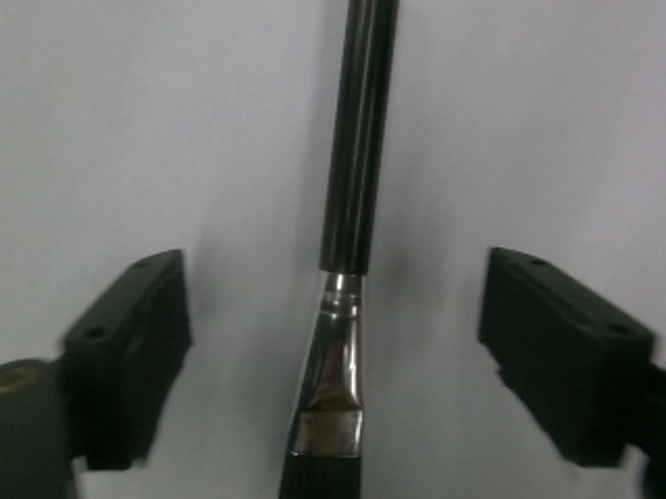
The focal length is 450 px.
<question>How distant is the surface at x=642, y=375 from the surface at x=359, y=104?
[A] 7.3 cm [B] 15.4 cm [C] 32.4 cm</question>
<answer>[A]</answer>
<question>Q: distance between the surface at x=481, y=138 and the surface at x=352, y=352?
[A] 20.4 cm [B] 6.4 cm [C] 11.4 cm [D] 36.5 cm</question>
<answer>[B]</answer>
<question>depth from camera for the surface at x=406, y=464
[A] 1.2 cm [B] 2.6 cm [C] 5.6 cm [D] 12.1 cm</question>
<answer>[D]</answer>
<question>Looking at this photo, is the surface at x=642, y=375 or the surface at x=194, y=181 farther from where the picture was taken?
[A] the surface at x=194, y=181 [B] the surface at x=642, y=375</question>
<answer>[A]</answer>
